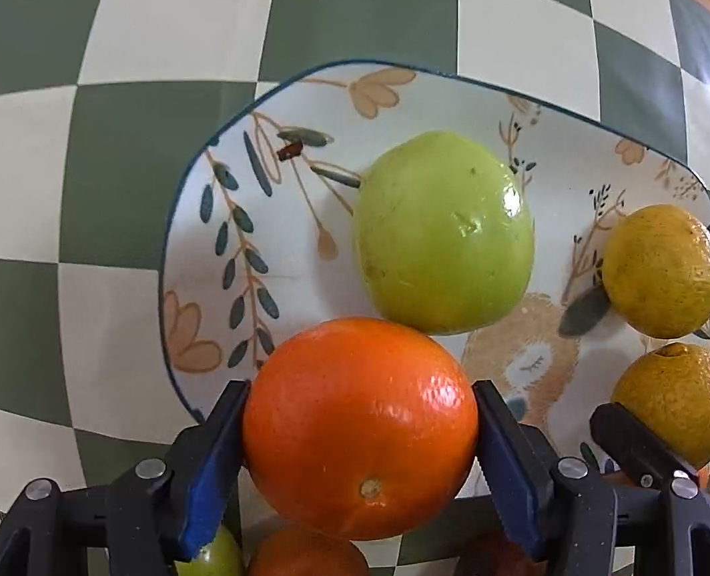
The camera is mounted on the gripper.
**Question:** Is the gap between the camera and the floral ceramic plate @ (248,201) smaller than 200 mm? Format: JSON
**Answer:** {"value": true}

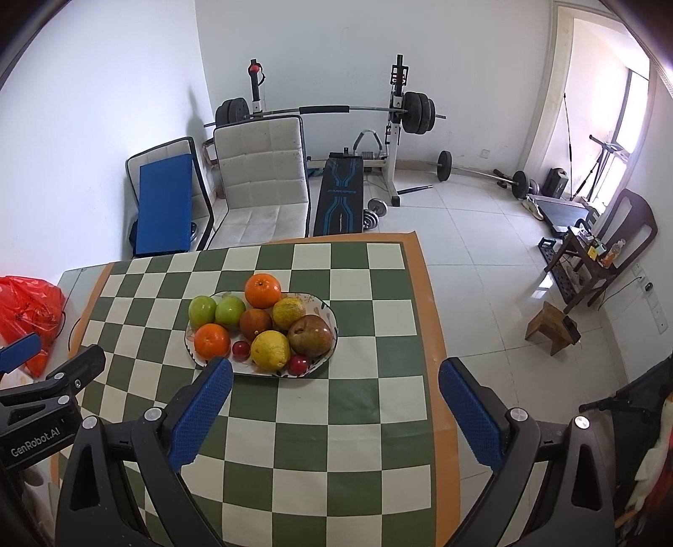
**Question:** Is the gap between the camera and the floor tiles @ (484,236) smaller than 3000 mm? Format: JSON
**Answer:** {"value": true}

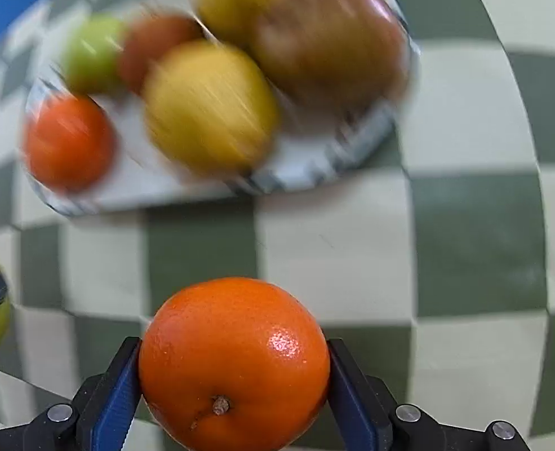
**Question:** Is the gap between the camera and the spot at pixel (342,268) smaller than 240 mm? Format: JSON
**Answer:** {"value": true}

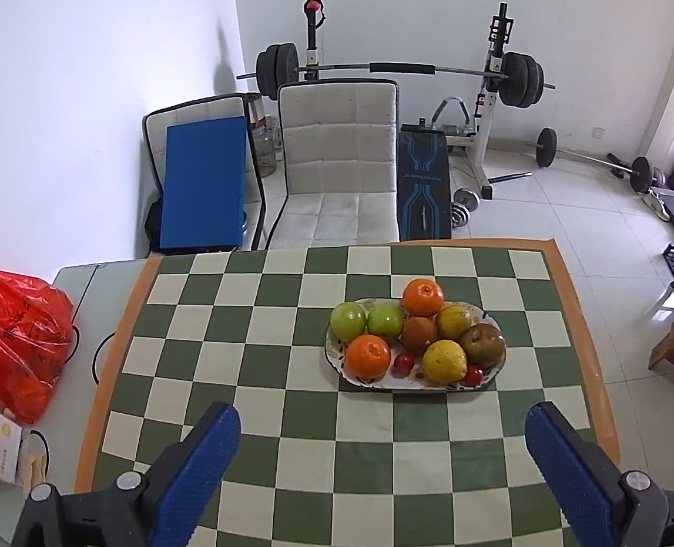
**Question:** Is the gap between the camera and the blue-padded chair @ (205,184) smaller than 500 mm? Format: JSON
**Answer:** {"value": false}

